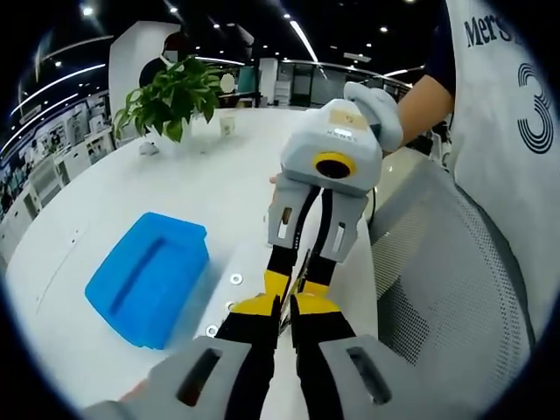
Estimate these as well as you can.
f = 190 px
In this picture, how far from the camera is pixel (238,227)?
29.5 centimetres.

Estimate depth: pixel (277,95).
526.1 centimetres.

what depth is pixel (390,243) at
27.0 centimetres.

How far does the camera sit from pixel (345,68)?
426.4 centimetres.

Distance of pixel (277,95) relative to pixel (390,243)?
631.6 centimetres.

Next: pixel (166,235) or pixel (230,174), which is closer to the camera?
Pixel (166,235).

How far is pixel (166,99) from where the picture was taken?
34.8 centimetres.

